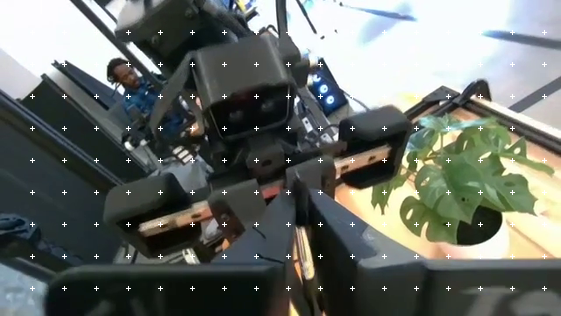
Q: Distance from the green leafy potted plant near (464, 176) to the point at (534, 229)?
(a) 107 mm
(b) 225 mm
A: b
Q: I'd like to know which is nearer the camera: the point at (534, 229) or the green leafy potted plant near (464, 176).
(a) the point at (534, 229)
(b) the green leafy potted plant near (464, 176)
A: b
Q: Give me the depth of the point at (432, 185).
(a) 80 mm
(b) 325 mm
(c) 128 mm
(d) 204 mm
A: b
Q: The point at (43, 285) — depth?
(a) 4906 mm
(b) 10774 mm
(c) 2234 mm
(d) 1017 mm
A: c
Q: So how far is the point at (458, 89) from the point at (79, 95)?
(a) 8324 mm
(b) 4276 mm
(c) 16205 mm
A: b
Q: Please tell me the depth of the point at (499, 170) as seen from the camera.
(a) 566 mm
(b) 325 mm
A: b
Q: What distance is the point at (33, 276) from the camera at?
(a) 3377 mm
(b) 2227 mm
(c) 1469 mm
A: b
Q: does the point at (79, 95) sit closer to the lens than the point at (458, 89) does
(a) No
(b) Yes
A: a
